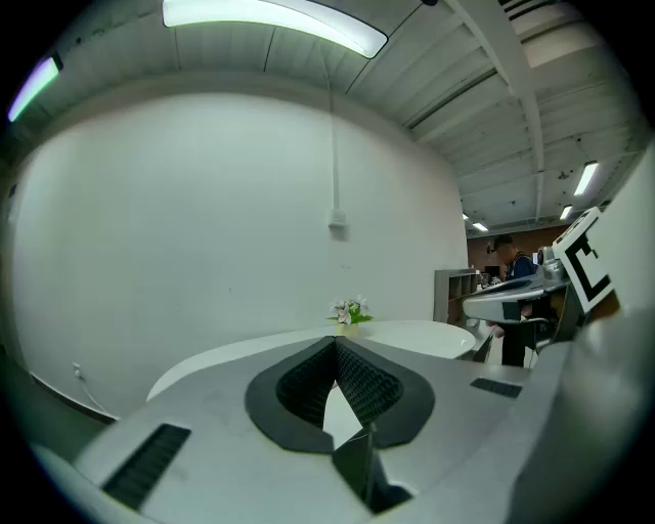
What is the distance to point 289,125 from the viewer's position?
73.0 centimetres

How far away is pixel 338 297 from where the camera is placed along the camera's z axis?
817mm

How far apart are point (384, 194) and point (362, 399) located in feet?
3.745

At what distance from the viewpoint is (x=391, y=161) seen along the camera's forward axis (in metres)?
1.072

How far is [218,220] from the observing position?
588 mm

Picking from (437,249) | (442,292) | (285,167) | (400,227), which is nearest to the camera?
(285,167)

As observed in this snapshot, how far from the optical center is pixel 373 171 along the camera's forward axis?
97.3 cm

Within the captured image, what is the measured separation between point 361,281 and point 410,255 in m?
0.504

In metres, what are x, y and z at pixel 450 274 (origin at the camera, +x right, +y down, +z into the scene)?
(1.079, 0.117, 1.163)

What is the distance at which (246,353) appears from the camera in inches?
18.43

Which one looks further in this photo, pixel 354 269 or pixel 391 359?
pixel 354 269

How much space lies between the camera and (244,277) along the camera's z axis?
2.065 feet

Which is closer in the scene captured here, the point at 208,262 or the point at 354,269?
the point at 208,262

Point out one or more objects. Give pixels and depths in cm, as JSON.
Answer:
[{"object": "table", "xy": [420, 335], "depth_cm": 59.6}]

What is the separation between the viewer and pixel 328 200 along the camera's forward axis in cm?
81.6

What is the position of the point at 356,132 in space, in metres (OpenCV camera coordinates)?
(0.205, -0.959, 0.942)

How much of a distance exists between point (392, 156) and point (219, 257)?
1408 millimetres

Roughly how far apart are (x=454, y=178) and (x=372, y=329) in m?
2.395
